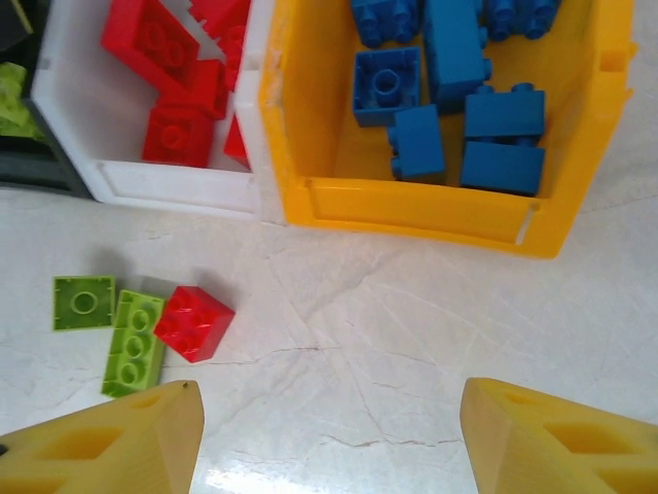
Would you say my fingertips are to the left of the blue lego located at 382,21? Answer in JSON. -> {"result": true}
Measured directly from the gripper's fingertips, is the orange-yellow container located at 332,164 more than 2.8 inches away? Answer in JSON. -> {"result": true}
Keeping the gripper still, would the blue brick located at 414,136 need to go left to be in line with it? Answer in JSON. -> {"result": true}
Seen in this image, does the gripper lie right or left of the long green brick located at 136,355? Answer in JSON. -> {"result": "right"}
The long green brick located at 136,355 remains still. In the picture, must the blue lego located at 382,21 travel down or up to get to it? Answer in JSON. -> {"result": "down"}
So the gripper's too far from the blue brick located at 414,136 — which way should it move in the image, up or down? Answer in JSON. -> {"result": "up"}
